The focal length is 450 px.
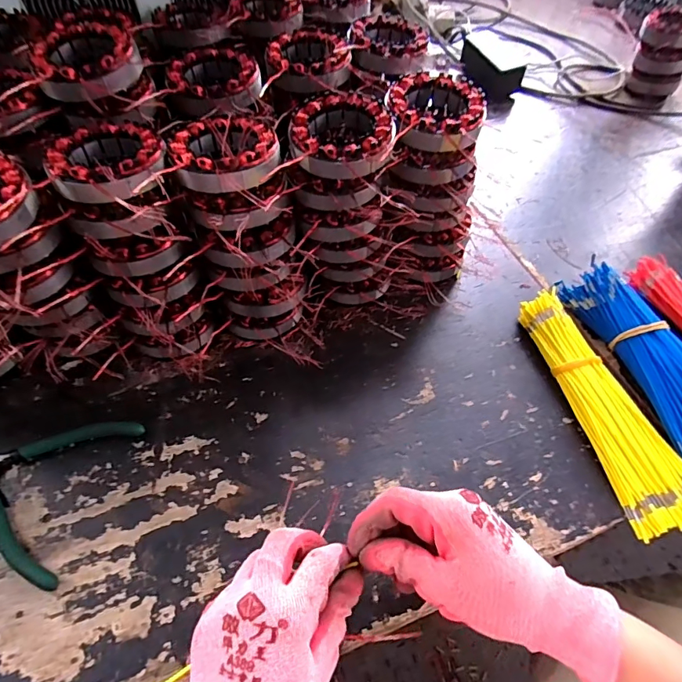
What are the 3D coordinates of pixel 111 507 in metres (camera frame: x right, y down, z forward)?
(-0.185, 0.135, 0.364)

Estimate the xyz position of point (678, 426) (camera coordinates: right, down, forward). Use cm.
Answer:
(30.4, 7.7, 40.5)

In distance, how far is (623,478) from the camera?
38.2 cm

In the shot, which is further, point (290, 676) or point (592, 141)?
point (592, 141)

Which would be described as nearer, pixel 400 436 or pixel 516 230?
pixel 400 436

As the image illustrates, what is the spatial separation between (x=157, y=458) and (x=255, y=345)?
0.142m

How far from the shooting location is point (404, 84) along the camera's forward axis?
0.407 m

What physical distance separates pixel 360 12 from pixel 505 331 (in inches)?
17.15

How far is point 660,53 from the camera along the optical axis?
75.0 cm

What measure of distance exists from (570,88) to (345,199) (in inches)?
28.35

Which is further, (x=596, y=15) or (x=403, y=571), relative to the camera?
(x=596, y=15)

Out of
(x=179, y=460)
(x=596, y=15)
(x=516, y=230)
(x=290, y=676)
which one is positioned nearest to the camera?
(x=290, y=676)

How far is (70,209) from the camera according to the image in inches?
13.71

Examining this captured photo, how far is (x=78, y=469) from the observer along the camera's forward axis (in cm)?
38.2

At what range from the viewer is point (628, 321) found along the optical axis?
1.491ft

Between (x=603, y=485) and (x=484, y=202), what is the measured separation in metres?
0.384

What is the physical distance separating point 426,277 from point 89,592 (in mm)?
413

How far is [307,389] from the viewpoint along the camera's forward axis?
440 millimetres

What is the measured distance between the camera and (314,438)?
0.408 m

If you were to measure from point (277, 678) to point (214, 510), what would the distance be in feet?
0.532

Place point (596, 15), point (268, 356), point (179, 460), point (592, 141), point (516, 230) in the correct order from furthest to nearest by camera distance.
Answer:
point (596, 15) > point (592, 141) > point (516, 230) > point (268, 356) > point (179, 460)

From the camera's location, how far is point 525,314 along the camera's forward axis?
1.564ft

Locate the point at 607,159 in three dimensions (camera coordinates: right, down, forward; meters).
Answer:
(0.414, -0.282, 0.700)
